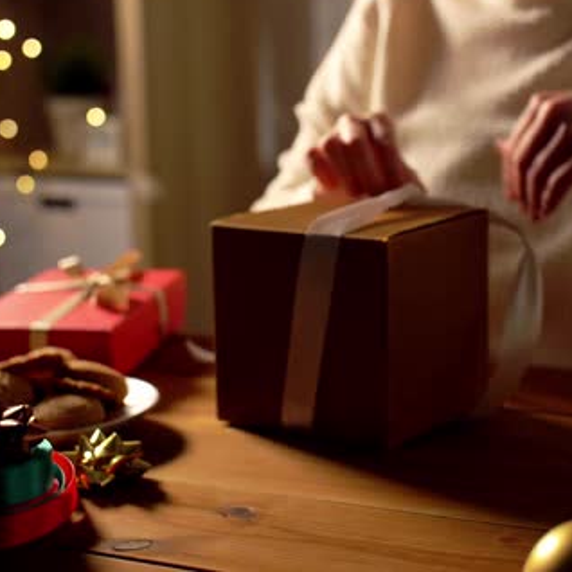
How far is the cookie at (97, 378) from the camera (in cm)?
93.7
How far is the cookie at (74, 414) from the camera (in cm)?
89.4
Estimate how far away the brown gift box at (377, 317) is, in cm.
91.2
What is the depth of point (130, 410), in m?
0.933
